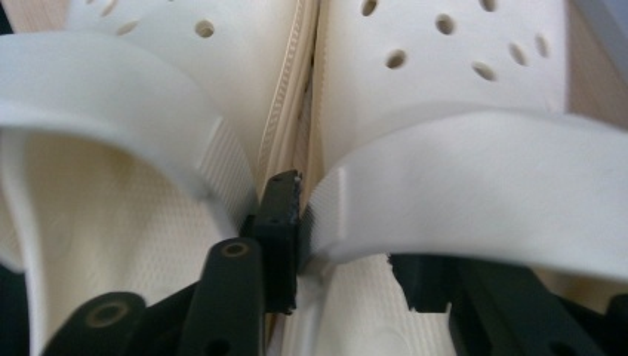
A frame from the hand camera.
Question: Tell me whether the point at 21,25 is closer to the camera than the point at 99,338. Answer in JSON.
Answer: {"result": false}

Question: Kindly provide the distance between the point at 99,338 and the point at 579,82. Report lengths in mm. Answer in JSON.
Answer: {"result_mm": 227}

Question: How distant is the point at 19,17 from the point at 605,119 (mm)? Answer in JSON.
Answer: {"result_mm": 340}

